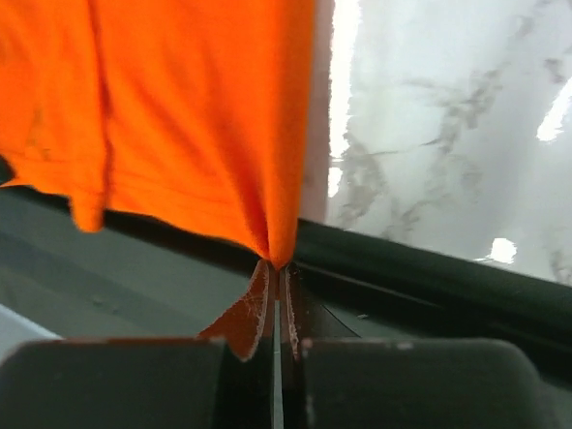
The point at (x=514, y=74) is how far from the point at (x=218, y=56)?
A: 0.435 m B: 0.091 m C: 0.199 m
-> B
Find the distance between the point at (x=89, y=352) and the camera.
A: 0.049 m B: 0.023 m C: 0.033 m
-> C
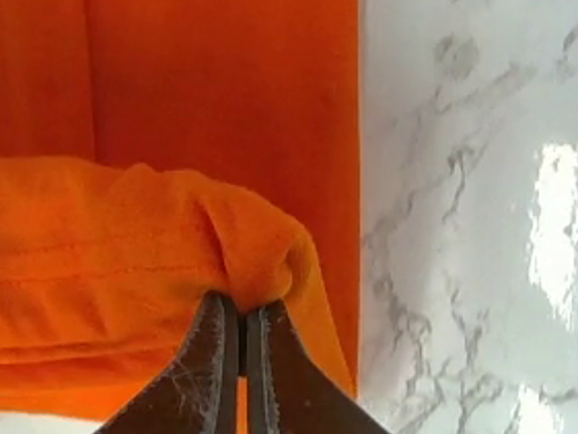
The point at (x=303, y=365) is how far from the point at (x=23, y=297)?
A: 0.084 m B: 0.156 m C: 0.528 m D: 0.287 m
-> A
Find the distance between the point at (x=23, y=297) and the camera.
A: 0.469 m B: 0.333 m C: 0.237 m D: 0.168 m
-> D
